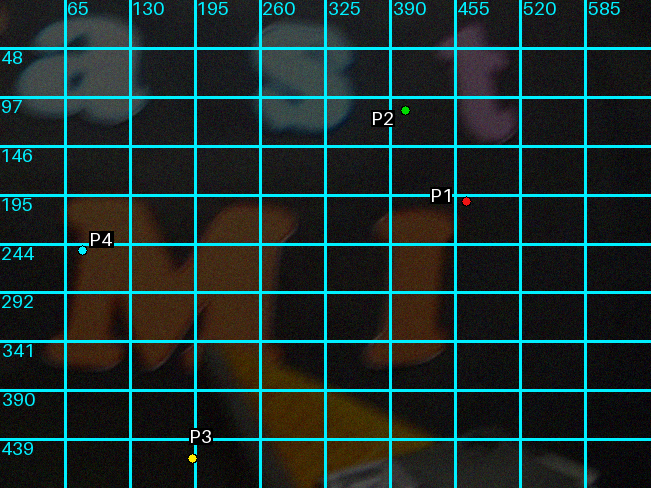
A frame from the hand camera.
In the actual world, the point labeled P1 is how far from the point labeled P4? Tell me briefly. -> 61.3 cm
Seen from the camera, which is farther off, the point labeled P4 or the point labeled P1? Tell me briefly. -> The point labeled P1, by depth.
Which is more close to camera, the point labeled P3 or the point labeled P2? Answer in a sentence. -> That's the point labeled P3.
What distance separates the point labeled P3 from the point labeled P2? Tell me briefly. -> Estimated: 69.4 cm.
